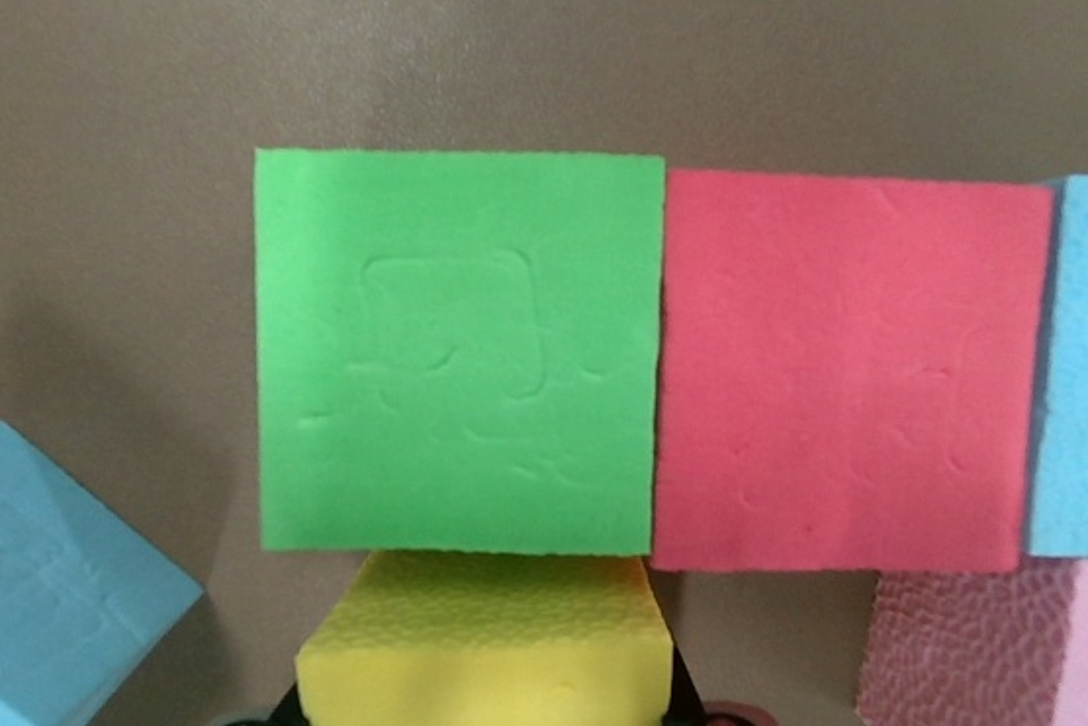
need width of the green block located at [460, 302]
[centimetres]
6.0 centimetres
